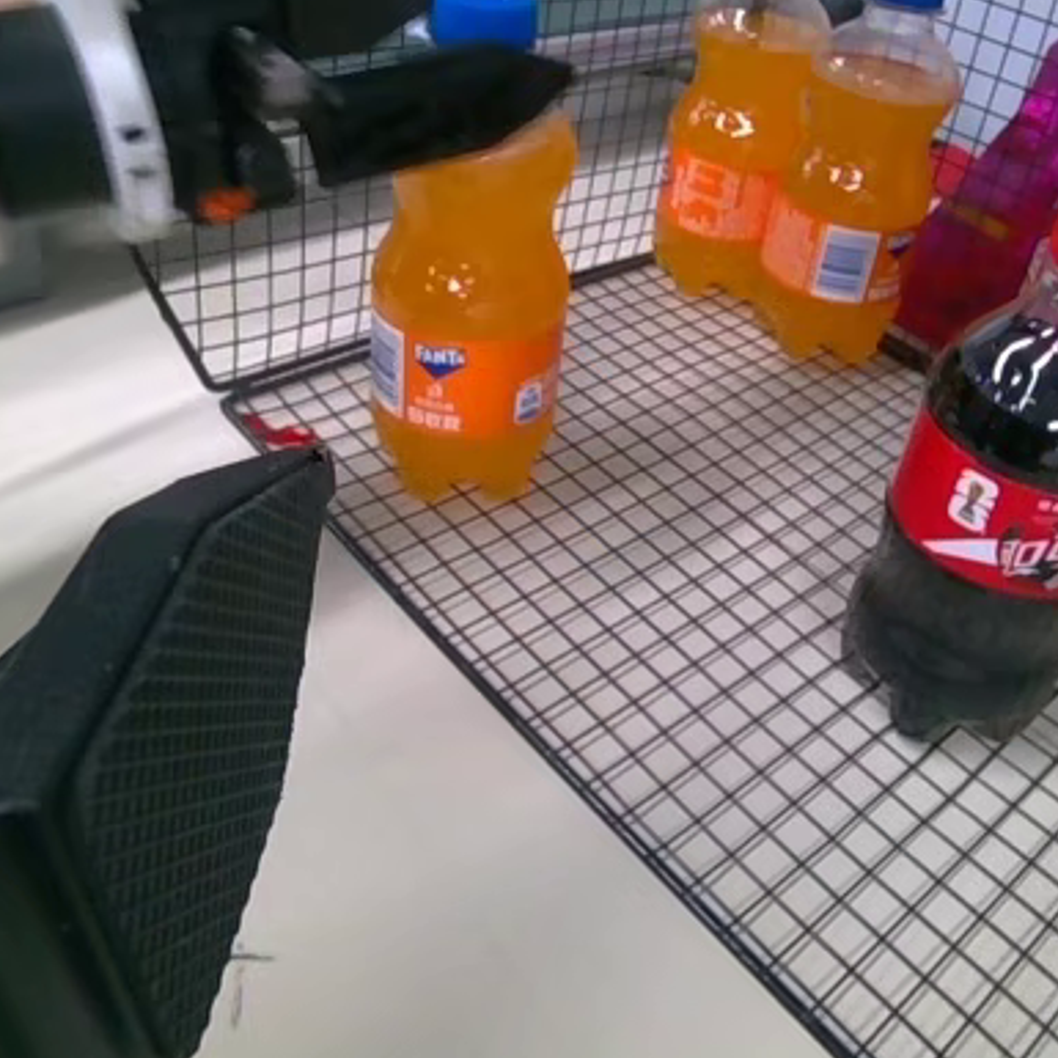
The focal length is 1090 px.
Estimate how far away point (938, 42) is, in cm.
40.8
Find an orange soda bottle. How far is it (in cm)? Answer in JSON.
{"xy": [853, 196], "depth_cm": 42.8}
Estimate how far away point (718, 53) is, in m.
0.451
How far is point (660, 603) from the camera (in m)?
0.363
